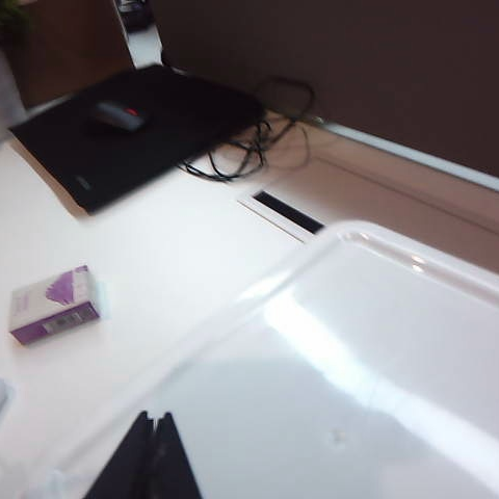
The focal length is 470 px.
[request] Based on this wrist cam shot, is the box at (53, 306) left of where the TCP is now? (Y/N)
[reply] Y.
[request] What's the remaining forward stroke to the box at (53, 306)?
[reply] 0.270 metres.
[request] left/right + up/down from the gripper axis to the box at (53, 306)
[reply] 0.130 metres left, 0.185 metres down.
